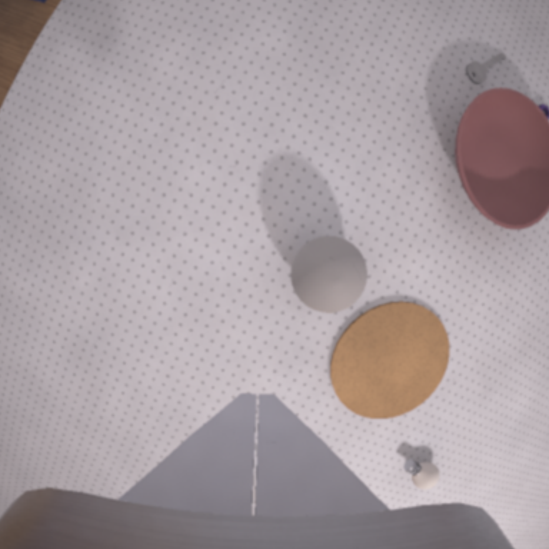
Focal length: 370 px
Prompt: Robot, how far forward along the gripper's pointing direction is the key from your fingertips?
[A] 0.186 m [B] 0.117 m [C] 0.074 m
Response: [B]

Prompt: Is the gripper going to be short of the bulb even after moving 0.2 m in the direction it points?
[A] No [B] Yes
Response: [A]

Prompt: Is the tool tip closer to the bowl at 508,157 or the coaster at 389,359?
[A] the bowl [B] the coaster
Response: [B]

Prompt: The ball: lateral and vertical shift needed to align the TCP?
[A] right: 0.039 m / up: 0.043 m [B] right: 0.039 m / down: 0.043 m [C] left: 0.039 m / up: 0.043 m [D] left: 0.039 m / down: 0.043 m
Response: [A]

